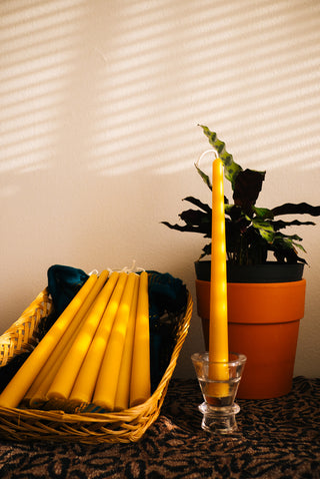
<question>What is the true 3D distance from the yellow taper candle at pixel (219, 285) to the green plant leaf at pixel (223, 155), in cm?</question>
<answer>About 19.4cm, straight-line.</answer>
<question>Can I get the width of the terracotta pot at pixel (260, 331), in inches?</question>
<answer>I'd say 5.6in.</answer>
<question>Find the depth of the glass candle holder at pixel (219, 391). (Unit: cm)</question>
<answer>Looks like 49.6cm.</answer>
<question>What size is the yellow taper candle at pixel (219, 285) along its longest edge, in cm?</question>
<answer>close to 24.6cm</answer>
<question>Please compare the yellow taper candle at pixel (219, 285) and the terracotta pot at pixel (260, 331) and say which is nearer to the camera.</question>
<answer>Looks like the yellow taper candle.</answer>
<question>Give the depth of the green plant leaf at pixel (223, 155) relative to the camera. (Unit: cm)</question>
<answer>About 62.5cm from the camera.</answer>
